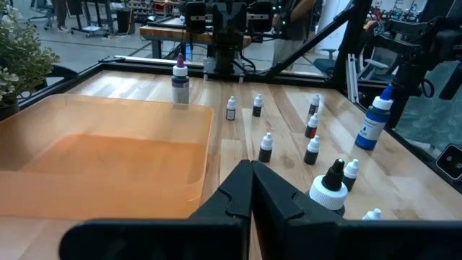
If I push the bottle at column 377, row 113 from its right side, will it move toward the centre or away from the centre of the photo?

toward the centre

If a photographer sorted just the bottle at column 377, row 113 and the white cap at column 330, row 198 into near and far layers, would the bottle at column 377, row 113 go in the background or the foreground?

the background

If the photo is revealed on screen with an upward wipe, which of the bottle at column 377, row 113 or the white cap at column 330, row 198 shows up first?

the white cap

